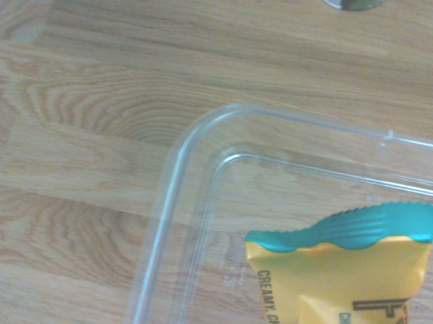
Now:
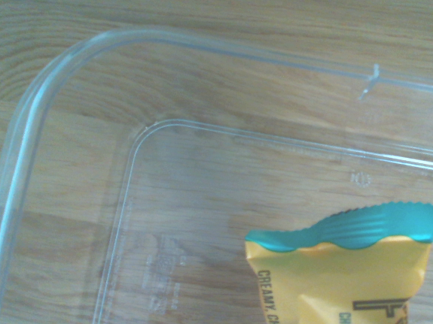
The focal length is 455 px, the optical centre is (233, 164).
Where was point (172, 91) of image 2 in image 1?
[243, 134]
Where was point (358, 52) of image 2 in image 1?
[375, 111]
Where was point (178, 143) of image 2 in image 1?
[246, 170]
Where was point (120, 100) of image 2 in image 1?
[206, 139]
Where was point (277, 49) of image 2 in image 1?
[317, 107]
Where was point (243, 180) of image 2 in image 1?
[291, 197]
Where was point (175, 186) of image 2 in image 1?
[243, 201]
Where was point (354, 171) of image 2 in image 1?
[370, 194]
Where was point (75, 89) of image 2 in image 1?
[176, 131]
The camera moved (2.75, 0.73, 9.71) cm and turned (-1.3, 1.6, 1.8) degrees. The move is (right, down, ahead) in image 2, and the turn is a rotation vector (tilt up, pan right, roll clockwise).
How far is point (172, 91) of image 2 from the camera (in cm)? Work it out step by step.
In image 1: (243, 134)
Lens distortion: small
With the camera's turn undone = (243, 134) rotated by (1.3, -1.6, -1.8) degrees = (229, 124)
Parallax in x = 229 − 172 = 57 px
Pixels from centre = 229 − 233 = -4 px
Depth = (focal length × move right − pixels from centre × move ahead) ÷ parallax = (455 × 2.75 − (-4) × 9.71) ÷ 57 = (1251.25 − (-38.84)) ÷ 57 = 1290.09 ÷ 57 = 22.6 cm
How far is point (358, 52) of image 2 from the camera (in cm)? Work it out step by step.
In image 1: (375, 111)
Lens distortion: small
With the camera's turn undone = (375, 111) rotated by (1.3, -1.6, -1.8) degrees = (360, 97)
Parallax in y = 97 − 52 = 45 px
Pixels from centre = 97 − 164 = -67 px
Depth = (focal length × move down − pixels from centre × move ahead) ÷ parallax = (455 × 0.73 − (-67) × 9.71) ÷ 45 = (332.15 − (-650.57)) ÷ 45 = 982.72 ÷ 45 = 21.8 cm
